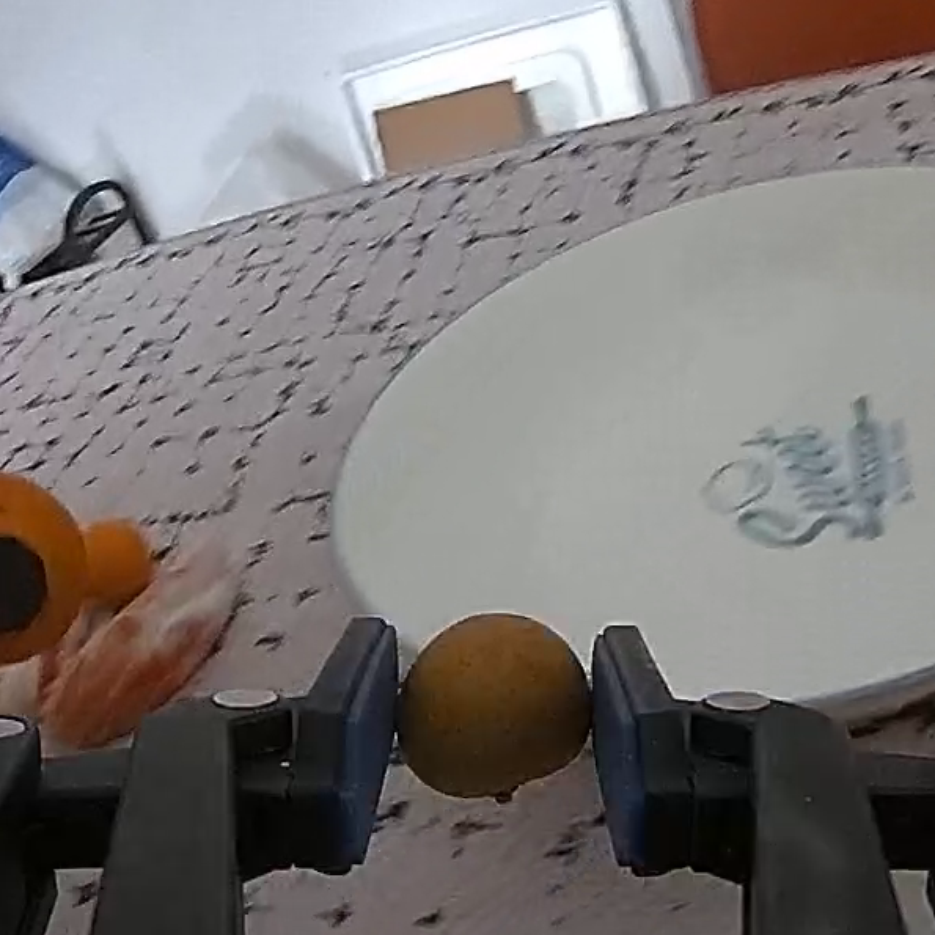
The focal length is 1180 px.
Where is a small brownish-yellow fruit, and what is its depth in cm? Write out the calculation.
Position in the image: (498, 695)
Edges: (493, 615), (493, 795)
Size in the image = 795 − 615 = 180 px
True size ≈ 2.0 cm
Distance = focal length × true size / size in the image = 1180 × 2.0 / 180 = 13.1 cm
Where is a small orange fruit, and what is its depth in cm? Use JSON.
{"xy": [115, 547], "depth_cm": 33.0}
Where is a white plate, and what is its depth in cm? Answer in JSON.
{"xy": [839, 432], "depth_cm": 28.4}
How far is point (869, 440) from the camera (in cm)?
27.8
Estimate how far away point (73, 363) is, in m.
0.520
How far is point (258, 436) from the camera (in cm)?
38.4
